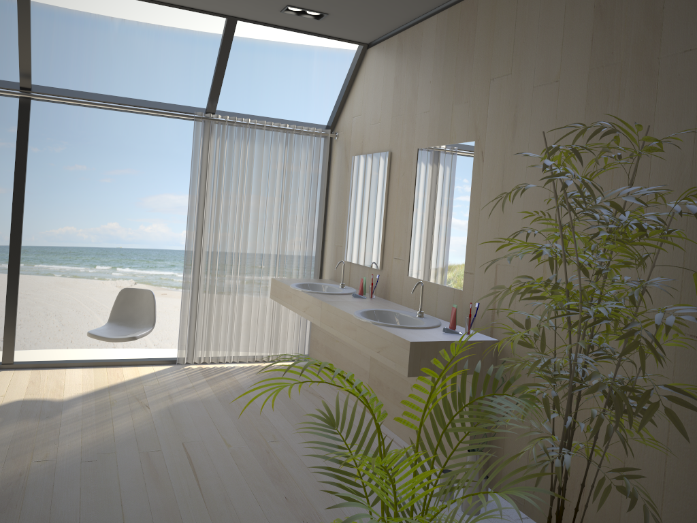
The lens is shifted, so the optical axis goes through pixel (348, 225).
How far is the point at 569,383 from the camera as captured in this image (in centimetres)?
194

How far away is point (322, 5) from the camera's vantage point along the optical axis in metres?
4.06

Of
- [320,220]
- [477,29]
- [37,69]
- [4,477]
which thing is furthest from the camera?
[37,69]

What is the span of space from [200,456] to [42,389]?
158 centimetres

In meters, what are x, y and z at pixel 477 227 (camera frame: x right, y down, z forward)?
(0.73, 0.01, 3.39)

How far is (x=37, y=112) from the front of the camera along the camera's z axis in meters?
13.6

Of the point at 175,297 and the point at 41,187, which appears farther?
the point at 175,297

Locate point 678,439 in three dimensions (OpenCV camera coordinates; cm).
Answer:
(120, 78, 219)

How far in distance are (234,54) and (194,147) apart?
10.8m

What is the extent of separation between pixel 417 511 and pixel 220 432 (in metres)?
1.36

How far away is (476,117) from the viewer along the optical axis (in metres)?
3.46

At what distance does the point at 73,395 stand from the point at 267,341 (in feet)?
5.43

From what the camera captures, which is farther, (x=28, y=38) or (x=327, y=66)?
(x=327, y=66)

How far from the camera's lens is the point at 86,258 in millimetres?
14206

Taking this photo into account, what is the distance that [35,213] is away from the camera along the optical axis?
44.9ft

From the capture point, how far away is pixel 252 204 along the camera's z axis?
203 inches

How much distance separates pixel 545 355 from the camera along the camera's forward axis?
1.84 metres

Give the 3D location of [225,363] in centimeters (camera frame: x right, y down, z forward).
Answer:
(-106, 119, 519)

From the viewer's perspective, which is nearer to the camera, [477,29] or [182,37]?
[477,29]

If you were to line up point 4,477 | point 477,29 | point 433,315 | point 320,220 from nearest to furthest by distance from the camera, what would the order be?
point 4,477, point 477,29, point 433,315, point 320,220

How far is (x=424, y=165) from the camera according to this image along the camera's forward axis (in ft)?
13.0

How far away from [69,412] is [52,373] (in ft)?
2.99

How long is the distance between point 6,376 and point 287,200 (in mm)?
2512
